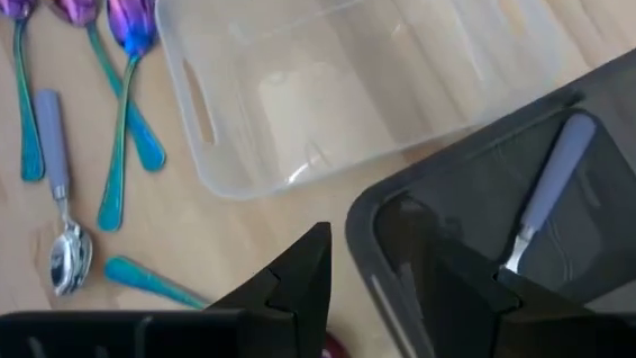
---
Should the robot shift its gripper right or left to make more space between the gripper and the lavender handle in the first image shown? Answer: right
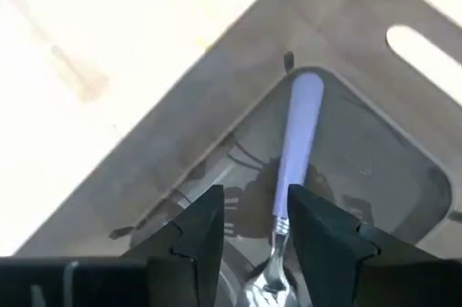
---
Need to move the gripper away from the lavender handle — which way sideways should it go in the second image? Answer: left
